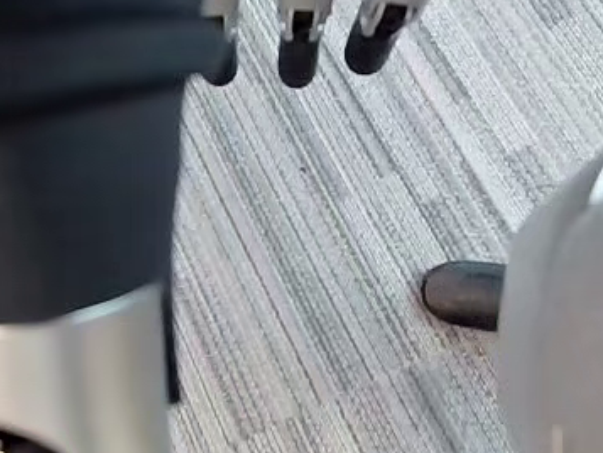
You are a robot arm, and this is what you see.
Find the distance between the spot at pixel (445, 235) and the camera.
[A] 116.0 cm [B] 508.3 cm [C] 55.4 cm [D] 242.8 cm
C
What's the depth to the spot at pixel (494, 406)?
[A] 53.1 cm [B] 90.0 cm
A
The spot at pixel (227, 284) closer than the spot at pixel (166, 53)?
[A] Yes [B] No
B
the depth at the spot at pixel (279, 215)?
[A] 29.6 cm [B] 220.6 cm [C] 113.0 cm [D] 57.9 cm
D
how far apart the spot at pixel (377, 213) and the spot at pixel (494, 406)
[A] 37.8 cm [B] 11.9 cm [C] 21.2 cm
C
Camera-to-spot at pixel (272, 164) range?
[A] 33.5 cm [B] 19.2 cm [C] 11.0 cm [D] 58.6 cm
D
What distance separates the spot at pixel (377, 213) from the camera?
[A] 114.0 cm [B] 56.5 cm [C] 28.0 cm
B
